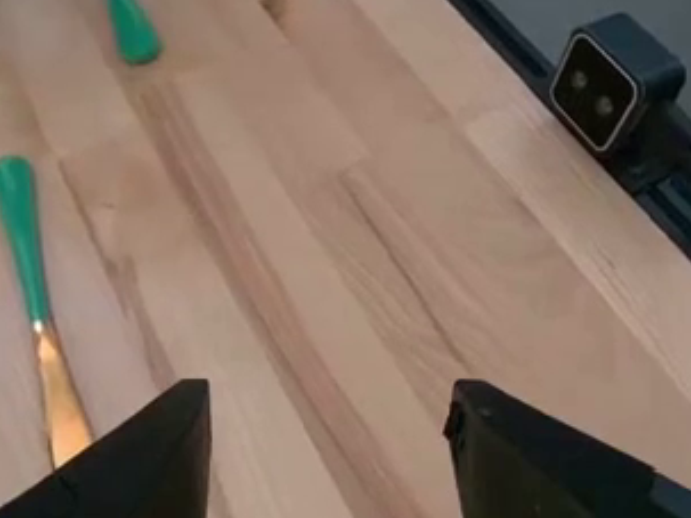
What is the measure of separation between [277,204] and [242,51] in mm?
108

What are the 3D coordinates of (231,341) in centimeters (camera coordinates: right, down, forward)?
(-5.1, 3.6, 31.9)

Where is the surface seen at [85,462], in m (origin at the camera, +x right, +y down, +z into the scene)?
(-0.027, 0.021, 0.074)

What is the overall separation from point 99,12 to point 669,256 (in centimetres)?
33.5

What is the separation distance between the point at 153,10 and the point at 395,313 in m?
0.240

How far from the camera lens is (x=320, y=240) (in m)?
0.345

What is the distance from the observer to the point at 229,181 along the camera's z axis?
0.364 m

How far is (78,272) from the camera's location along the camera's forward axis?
336 millimetres

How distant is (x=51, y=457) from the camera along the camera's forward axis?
0.952 feet

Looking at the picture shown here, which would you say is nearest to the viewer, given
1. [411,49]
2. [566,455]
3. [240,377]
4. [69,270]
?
[566,455]

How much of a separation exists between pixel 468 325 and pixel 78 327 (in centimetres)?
17.2

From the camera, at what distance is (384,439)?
29.7 centimetres

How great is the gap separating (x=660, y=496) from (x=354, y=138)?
0.320 m

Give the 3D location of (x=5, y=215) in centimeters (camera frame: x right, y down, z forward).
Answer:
(-16.7, -2.1, 34.9)

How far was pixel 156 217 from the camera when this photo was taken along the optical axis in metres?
0.352

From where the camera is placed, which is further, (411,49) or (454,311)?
(411,49)

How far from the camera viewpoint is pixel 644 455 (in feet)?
0.970

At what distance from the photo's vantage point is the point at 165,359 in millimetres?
314

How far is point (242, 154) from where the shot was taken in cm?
37.3

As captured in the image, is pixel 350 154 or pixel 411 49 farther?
pixel 411 49

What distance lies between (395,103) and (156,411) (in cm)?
32.2

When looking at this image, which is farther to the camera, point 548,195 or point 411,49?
point 411,49

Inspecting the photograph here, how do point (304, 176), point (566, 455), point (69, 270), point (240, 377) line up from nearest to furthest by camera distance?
1. point (566, 455)
2. point (240, 377)
3. point (69, 270)
4. point (304, 176)
